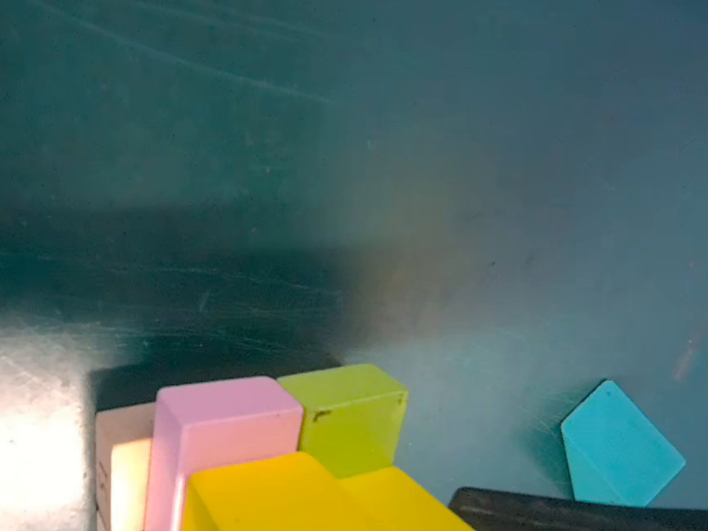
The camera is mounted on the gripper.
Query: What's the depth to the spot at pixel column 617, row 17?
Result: 7.6 inches
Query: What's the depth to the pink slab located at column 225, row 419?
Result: 4.3 inches
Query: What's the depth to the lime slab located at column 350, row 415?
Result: 5.1 inches
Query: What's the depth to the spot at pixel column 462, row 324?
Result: 7.6 inches
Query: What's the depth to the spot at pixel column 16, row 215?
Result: 3.8 inches
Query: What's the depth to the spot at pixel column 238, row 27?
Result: 4.6 inches
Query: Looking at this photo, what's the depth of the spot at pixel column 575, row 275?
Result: 8.8 inches
